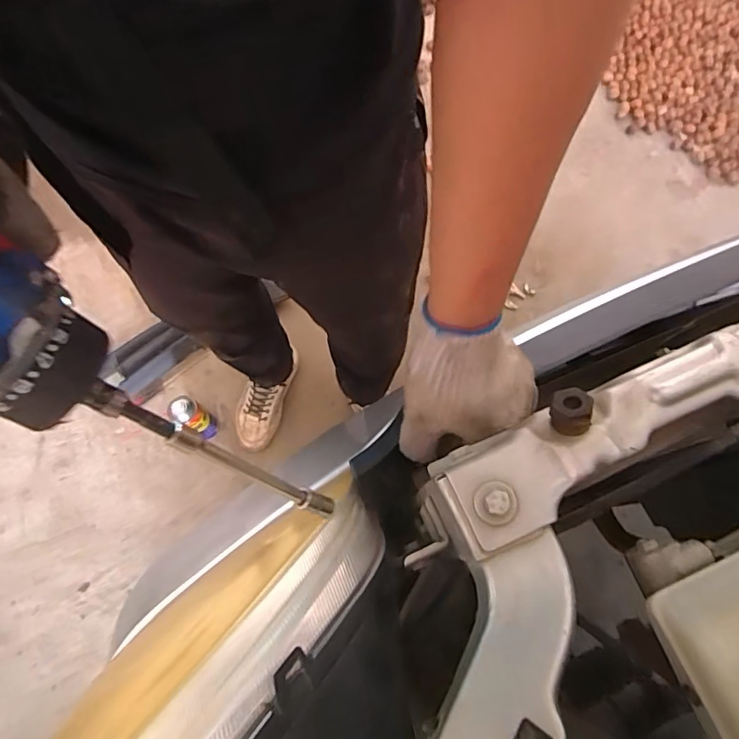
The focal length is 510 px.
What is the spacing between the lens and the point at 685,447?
0.367 meters

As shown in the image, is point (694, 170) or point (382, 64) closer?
point (382, 64)

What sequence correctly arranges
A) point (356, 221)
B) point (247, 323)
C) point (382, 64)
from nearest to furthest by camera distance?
1. point (382, 64)
2. point (356, 221)
3. point (247, 323)

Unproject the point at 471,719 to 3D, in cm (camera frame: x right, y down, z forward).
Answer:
(4.9, 16.8, 24.4)

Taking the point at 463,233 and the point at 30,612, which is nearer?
the point at 463,233

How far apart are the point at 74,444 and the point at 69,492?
10.7 cm

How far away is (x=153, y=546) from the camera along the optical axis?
1110mm

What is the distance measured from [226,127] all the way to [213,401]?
3.183 feet

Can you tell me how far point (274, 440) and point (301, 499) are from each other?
94.3cm

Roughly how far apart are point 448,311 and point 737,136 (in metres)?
1.624

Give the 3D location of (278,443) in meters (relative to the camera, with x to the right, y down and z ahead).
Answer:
(-0.220, 0.179, 1.225)

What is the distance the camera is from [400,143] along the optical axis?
454mm

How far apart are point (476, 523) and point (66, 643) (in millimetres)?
1129

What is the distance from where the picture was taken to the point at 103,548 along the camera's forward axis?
1.118m

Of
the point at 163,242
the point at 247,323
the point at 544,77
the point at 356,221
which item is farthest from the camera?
the point at 247,323

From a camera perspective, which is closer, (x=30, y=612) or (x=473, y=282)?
(x=473, y=282)

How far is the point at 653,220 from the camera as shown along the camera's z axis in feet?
4.617

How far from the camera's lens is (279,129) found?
35.5 cm

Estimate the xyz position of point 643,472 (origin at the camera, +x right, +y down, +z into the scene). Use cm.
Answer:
(20.6, 7.8, 38.1)

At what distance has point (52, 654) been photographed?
103.5cm

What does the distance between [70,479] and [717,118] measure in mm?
1970

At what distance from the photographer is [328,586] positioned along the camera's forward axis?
0.285 meters

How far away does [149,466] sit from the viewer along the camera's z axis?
115.8 cm
